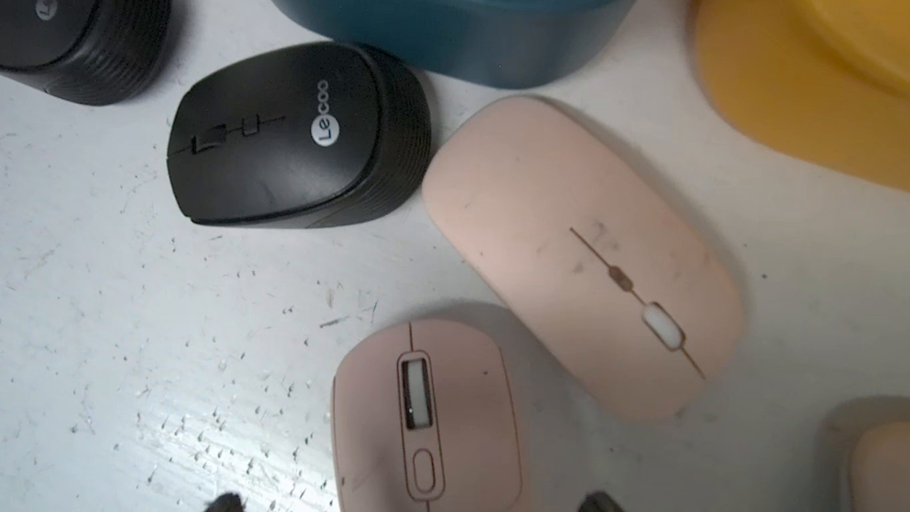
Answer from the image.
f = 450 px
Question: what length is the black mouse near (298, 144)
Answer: 3.8 inches

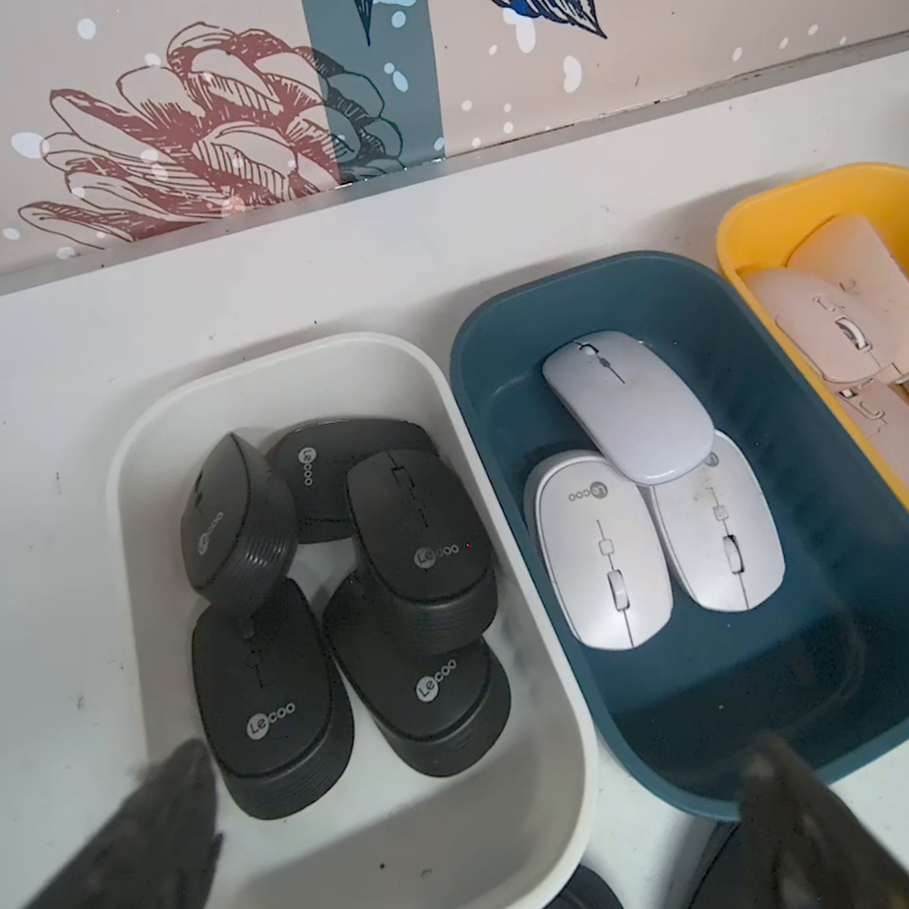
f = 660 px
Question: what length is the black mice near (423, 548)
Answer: 3.7 inches

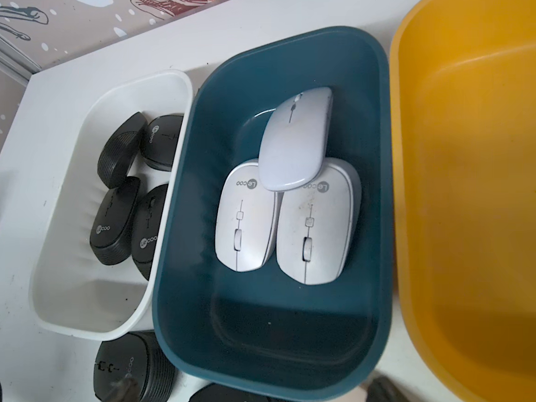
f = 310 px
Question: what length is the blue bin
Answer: 9.7 inches

